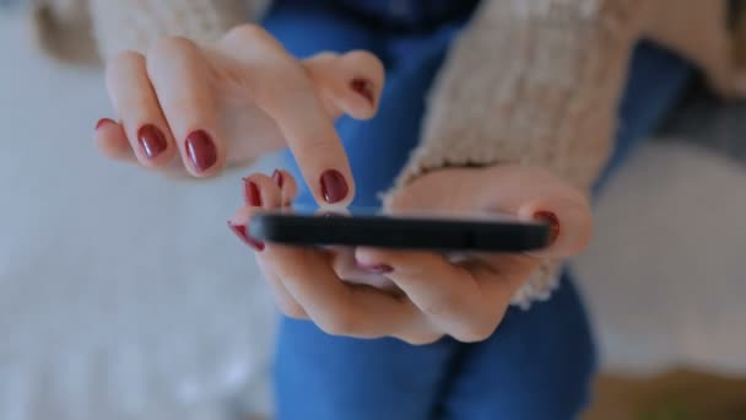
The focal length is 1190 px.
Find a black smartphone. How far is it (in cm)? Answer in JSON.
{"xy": [399, 230], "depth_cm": 55.4}
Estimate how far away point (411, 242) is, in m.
0.56
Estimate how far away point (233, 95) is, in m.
0.68
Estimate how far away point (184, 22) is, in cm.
82.7
